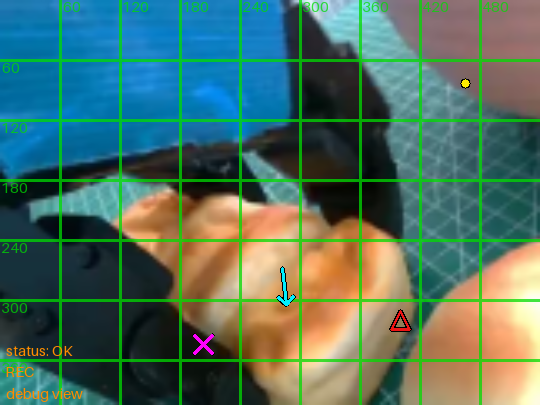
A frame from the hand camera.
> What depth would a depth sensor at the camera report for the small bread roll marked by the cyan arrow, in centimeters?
12.6 centimeters.
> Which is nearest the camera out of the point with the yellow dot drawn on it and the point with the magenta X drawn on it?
The point with the magenta X drawn on it.
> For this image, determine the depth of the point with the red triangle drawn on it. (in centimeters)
12.5 centimeters.
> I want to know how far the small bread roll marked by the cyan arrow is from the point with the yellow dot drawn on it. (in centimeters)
10.0 centimeters.
